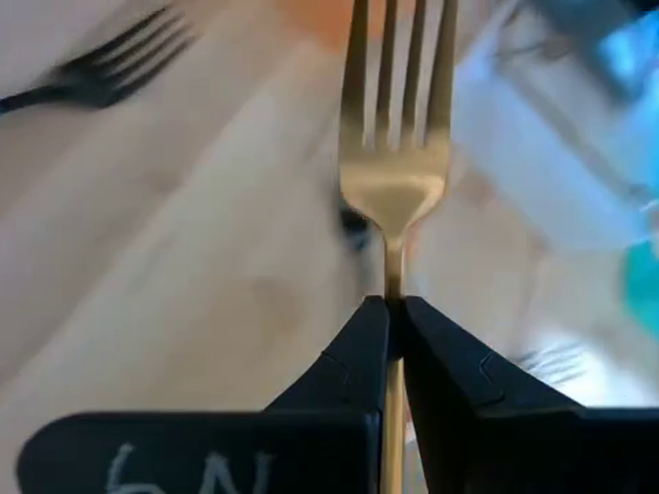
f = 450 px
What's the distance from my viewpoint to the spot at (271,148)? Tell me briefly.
Seen from the camera, the spot at (271,148) lies at a depth of 252 mm.
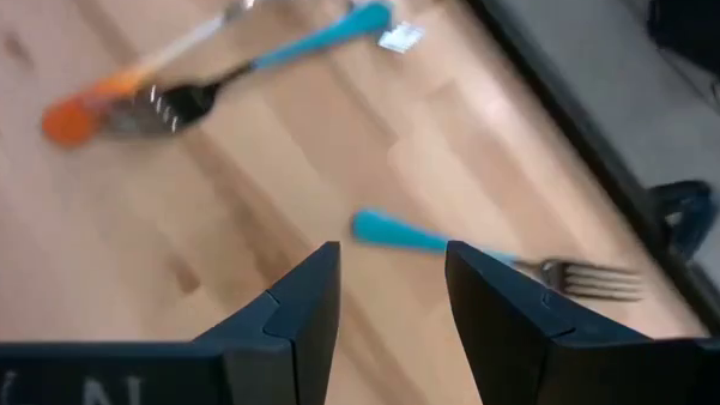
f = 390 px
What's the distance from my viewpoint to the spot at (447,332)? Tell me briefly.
Seen from the camera, the spot at (447,332) lies at a depth of 239 mm.
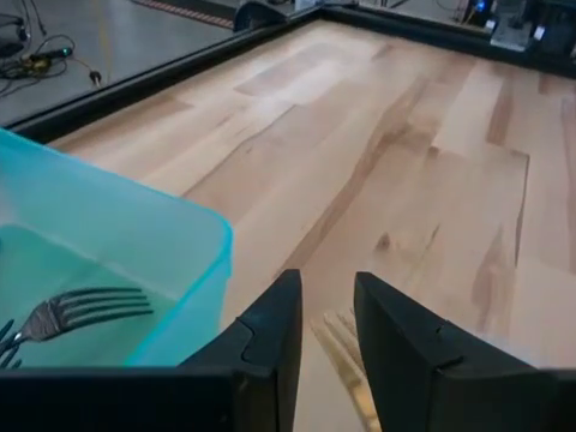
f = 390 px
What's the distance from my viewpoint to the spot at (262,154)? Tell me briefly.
Seen from the camera, the spot at (262,154) lies at a depth of 333 mm.
